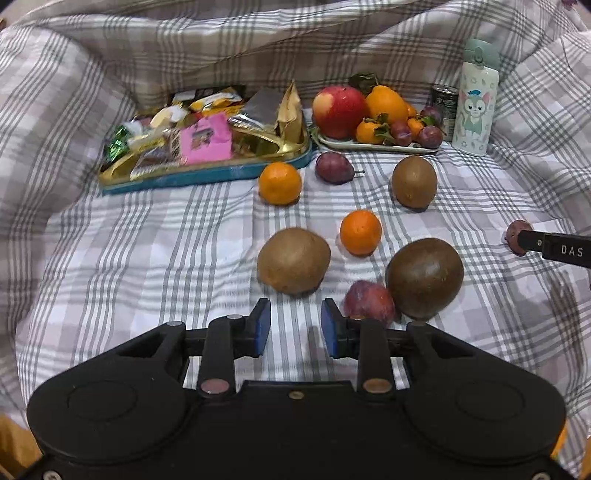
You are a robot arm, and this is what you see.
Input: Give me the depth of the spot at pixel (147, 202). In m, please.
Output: ~0.30 m.
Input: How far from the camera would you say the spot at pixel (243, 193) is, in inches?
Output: ~12 in.
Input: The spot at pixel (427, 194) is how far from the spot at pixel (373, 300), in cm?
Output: ~15 cm.
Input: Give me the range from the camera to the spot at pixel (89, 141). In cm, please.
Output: ~31 cm.
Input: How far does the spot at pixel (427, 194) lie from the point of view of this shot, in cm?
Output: ~27 cm.
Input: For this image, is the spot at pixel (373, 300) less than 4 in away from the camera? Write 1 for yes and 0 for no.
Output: 0
